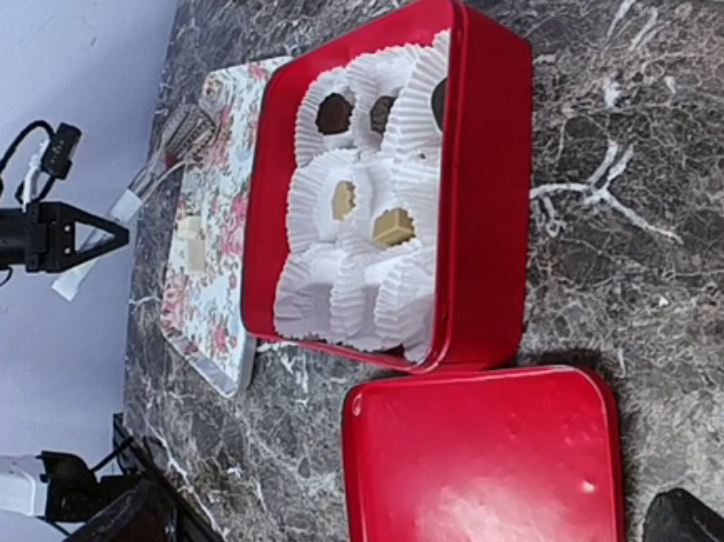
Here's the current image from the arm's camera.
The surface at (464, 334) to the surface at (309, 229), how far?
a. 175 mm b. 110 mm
a. 175 mm
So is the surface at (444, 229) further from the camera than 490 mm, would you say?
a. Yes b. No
b. No
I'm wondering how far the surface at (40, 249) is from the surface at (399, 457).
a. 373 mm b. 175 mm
a. 373 mm
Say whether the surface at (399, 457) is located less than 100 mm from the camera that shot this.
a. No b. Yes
a. No
